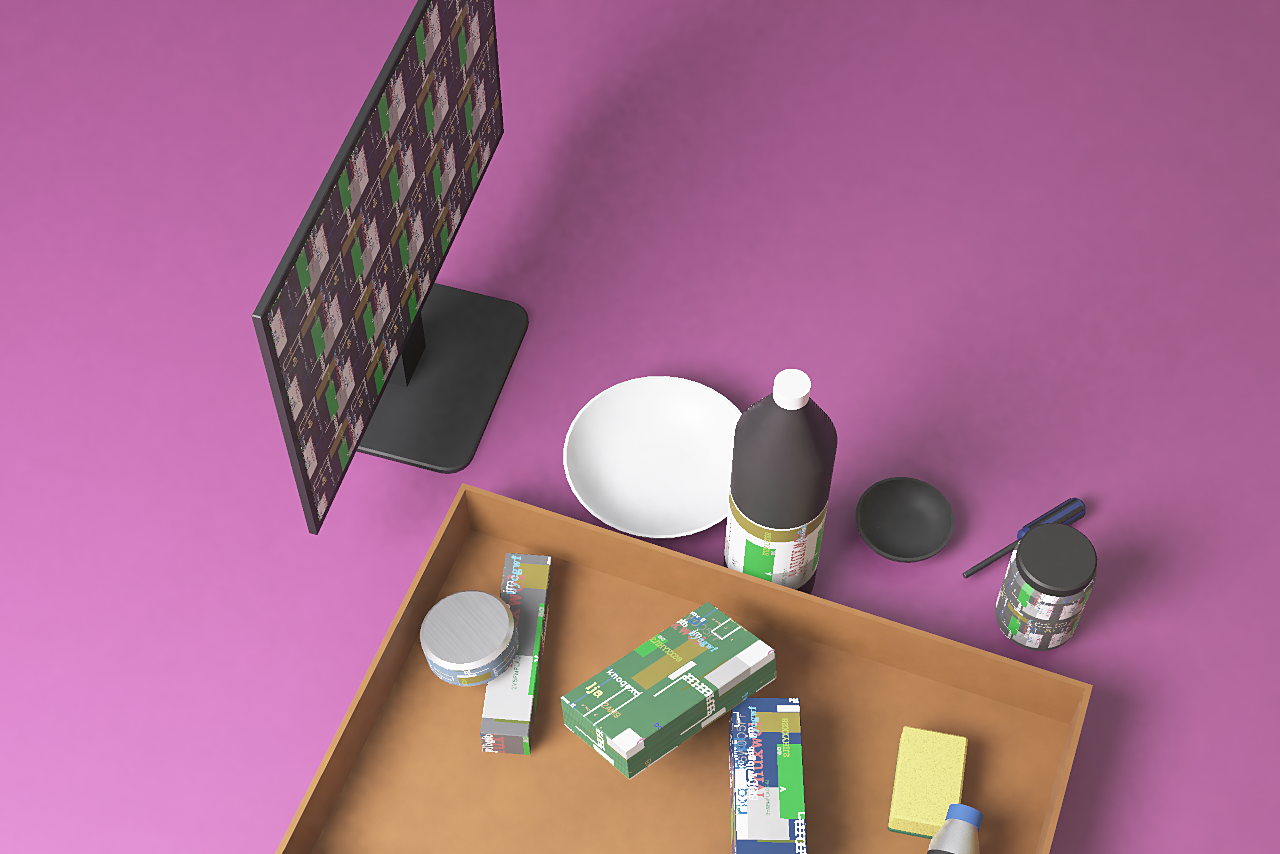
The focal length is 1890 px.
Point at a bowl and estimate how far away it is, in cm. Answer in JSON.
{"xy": [653, 456], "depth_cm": 187.1}
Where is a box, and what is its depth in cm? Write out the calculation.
Location: (524, 671)
Opposite edges: (503, 752), (529, 554)
Apparent size = √((529 - 503)² + (752 - 554)²) = 200 px
True size ≈ 19.0 cm
Depth = focal length · true size / apparent size = 1890 · 19.0 / 200 = 179.6 cm
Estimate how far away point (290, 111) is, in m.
2.139
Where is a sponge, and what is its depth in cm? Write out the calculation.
Location: (926, 781)
Opposite edges: (921, 837), (935, 731)
Apparent size = √((935 - 921)² + (837 - 731)²) = 107 px
True size ≈ 9.4 cm
Depth = focal length · true size / apparent size = 1890 · 9.4 / 107 = 166.0 cm
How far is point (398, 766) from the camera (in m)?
1.682
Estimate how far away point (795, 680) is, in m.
1.733
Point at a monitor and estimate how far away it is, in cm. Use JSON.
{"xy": [389, 269], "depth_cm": 172.7}
